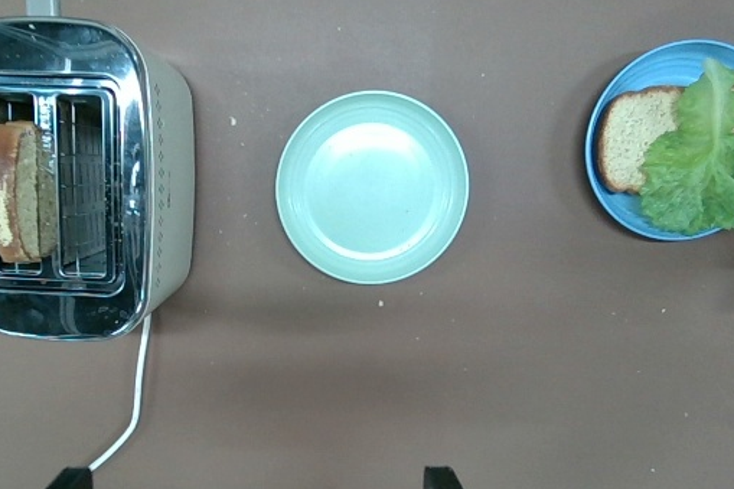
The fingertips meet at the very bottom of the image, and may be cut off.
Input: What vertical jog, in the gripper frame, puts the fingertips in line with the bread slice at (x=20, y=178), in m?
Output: You'd move 0.105 m up.
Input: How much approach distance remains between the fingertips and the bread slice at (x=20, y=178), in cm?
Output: 23.6 cm ahead.
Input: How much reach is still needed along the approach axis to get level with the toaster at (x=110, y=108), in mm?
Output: Looks like 266 mm.
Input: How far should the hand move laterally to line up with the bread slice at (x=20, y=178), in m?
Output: 0.183 m left, approximately.
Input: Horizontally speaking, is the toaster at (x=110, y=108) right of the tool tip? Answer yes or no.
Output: No.
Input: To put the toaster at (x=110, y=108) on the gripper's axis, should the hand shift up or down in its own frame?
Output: Move up.
